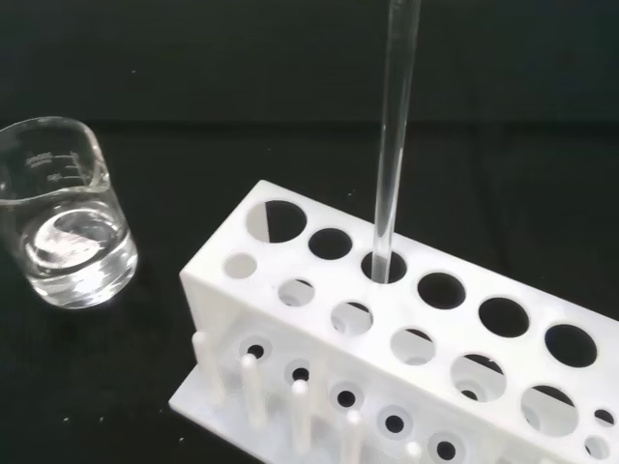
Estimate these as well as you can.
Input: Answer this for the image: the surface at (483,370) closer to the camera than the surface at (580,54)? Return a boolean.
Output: True
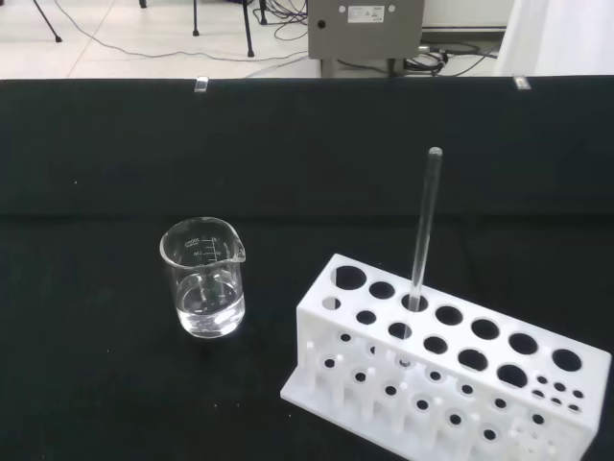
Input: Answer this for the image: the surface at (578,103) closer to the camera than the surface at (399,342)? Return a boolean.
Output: False
